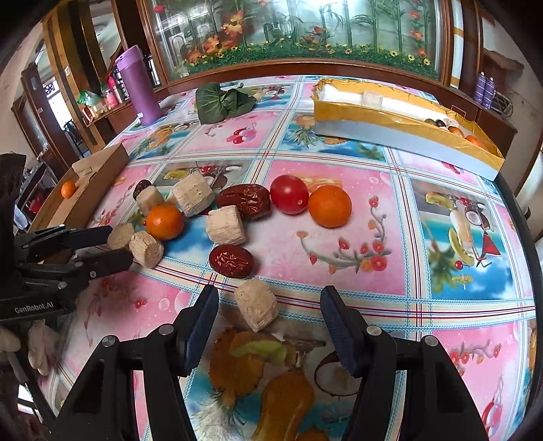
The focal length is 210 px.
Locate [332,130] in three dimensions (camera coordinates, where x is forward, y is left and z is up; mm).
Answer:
(218, -76, 123)

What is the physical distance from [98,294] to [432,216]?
31.8cm

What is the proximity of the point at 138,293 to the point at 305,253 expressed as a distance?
13.6cm

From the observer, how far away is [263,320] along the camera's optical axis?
0.336ft

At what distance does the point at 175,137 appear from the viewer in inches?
11.95

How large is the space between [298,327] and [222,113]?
0.336 m

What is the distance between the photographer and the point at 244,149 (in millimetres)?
233

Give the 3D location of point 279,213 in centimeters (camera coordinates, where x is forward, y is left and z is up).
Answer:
(16.8, -0.9, 1.7)

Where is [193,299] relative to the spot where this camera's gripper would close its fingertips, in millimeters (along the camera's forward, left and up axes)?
(5, 53, -9)

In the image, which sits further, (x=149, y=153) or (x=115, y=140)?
(x=115, y=140)

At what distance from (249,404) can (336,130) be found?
0.885ft

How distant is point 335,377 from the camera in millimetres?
93

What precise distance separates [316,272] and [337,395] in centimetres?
8.1

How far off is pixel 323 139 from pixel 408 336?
0.223m

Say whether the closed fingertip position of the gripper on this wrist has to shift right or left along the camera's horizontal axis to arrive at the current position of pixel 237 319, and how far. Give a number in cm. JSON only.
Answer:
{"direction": "left", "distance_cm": 2.1}

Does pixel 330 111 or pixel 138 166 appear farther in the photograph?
pixel 138 166

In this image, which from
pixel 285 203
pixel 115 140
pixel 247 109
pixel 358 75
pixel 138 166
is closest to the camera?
pixel 285 203

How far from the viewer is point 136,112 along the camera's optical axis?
0.382 metres

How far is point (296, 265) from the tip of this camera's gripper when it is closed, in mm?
26

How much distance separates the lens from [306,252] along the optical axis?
0.144m

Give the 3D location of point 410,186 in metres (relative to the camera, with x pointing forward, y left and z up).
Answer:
(0.168, -0.140, 0.048)

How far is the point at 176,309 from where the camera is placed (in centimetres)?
13.1

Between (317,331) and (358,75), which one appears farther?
(358,75)

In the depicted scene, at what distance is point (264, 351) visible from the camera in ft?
0.356

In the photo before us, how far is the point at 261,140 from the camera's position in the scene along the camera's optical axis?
0.242 meters

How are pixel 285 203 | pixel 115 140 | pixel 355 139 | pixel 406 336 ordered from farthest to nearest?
pixel 115 140, pixel 355 139, pixel 285 203, pixel 406 336

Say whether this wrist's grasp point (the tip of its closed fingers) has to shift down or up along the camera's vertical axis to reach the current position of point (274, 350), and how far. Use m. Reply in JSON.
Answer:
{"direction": "down", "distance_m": 0.031}
